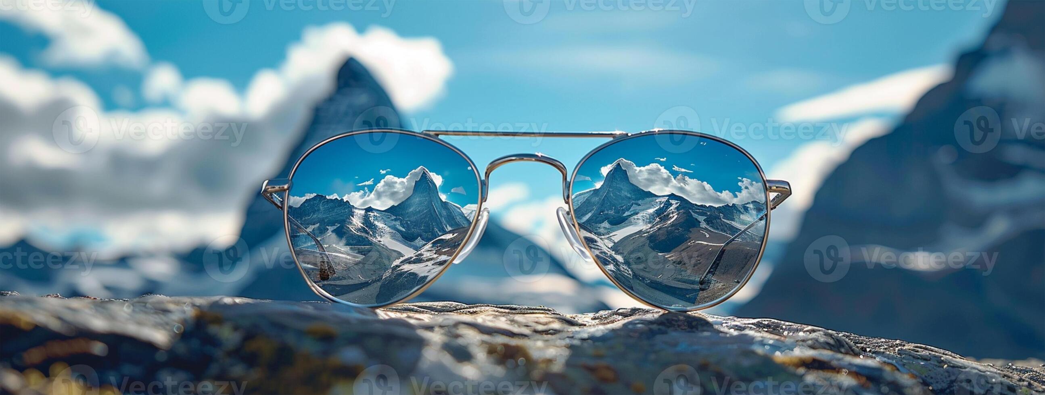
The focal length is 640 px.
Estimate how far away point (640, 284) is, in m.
0.161
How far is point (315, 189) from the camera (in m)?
0.166
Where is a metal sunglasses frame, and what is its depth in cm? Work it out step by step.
Pixel: (617, 136)
Edge pixels: (261, 194), (788, 194)
Apparent size = 788 − 261 = 527 px
Physical size ≈ 14.0 cm
Depth = focal length × physical size / apparent size = 640 × 14.0 / 527 = 17.0 cm
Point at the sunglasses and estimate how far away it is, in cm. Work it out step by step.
Pixel: (608, 212)
Edge pixels: (261, 191), (767, 216)
Apparent size = √((767 − 261)² + (216 − 191)²) = 507 px
Physical size ≈ 13.1 cm
Depth = focal length × physical size / apparent size = 640 × 13.1 / 507 = 16.5 cm
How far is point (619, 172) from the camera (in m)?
0.170
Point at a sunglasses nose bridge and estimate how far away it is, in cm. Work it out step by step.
Pixel: (527, 159)
Edge pixels: (486, 167), (569, 175)
Apparent size = √((569 − 486)² + (175 − 167)²) = 83 px
Physical size ≈ 2.3 cm
Depth = focal length × physical size / apparent size = 640 × 2.3 / 83 = 17.7 cm
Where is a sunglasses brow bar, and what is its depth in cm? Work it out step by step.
Pixel: (523, 133)
Edge pixels: (421, 131), (626, 135)
Apparent size = √((626 − 421)² + (135 − 131)²) = 205 px
Physical size ≈ 5.7 cm
Depth = focal length × physical size / apparent size = 640 × 5.7 / 205 = 17.8 cm
